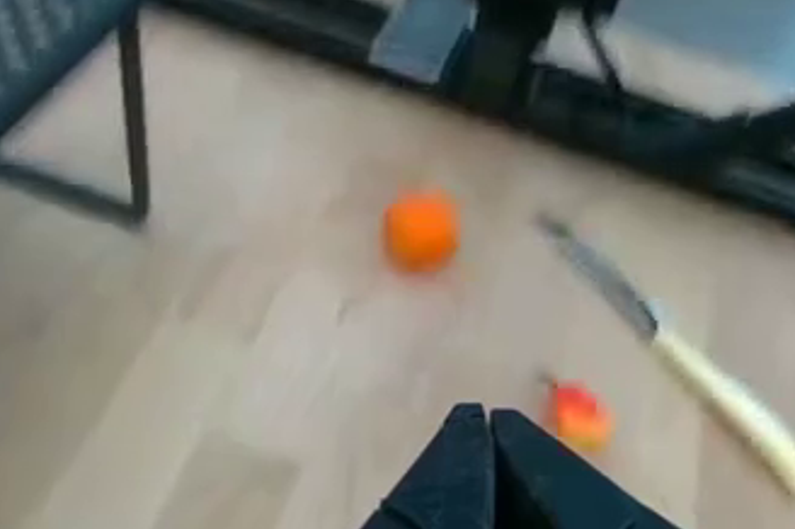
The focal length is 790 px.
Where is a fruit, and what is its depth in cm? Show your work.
Location: (420, 234)
Edges: (421, 190), (421, 270)
Size in the image = 270 - 190 = 80 px
Actual size: about 4.5 cm
Depth = focal length * actual size / size in the image = 790 * 4.5 / 80 = 44.4 cm
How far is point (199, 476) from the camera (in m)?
0.344
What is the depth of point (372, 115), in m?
0.519
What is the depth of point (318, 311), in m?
0.412
